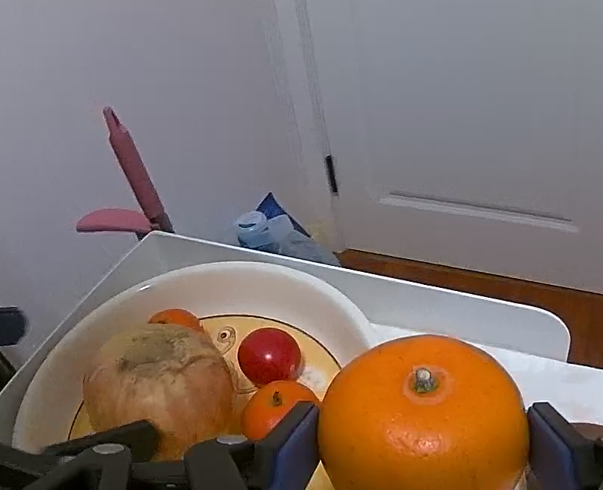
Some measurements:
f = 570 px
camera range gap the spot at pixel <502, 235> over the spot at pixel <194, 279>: 94.5cm
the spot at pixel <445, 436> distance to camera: 10.7cm
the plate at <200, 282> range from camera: 33.4cm
